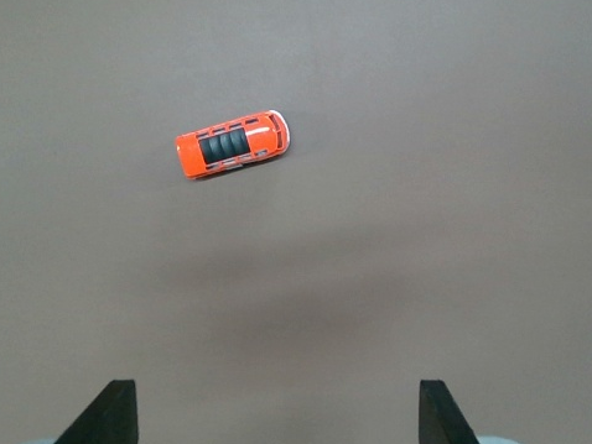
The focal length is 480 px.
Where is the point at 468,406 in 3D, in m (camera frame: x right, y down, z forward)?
(0.224, 0.239, 0.620)

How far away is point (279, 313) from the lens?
23.48 inches

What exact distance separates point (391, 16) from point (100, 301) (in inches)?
18.94

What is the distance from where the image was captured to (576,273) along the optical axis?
586 mm

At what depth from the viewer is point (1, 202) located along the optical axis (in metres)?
0.57

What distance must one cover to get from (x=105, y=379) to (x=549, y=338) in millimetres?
563

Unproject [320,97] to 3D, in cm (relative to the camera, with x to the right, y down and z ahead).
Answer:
(2.8, -14.3, 54.5)

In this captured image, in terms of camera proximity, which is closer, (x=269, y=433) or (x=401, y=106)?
(x=401, y=106)

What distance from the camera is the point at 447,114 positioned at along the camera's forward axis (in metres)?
0.55

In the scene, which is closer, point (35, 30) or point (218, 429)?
point (35, 30)

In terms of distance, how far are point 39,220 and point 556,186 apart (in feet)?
2.03

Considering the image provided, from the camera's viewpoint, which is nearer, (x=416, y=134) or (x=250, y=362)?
(x=416, y=134)

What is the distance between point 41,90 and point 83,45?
7.2 cm

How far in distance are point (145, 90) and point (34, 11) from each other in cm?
14.6

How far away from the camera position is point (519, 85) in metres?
0.54

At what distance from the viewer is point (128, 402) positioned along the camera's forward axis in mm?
149

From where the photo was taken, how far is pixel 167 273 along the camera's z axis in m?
0.59

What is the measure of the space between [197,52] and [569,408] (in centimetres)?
64.5

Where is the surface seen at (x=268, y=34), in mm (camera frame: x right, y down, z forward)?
(-31, -211, 531)

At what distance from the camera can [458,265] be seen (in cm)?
58.4

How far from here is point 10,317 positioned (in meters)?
0.60
